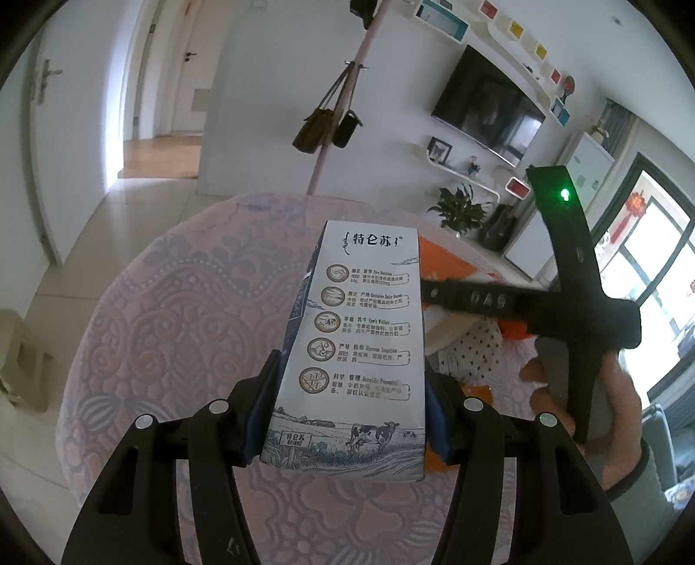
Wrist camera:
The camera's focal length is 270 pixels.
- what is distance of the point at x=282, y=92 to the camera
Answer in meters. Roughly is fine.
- 1.18 m.
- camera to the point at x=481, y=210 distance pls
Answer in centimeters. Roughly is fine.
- 192 cm.
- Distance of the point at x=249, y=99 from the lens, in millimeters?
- 1163 mm.
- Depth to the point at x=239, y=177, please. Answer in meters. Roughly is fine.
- 1.52 m.
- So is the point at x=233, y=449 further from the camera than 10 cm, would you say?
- No.
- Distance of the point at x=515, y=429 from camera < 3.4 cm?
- No.
